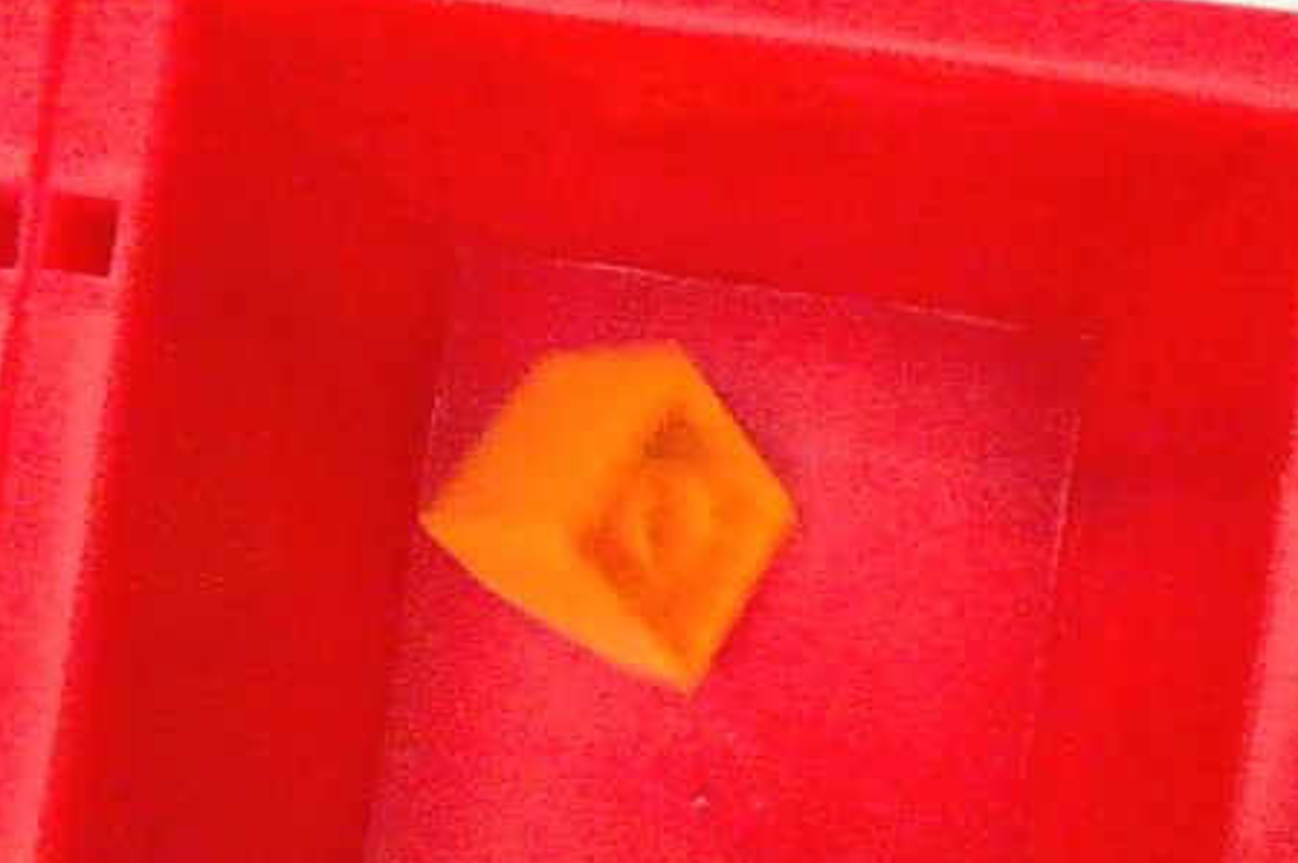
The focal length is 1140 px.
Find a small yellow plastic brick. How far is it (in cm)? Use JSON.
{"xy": [659, 485], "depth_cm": 14.0}
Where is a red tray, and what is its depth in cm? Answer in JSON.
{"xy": [1032, 267], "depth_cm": 14.3}
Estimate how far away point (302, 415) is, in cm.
13.0
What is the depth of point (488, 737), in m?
0.17
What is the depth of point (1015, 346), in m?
0.17
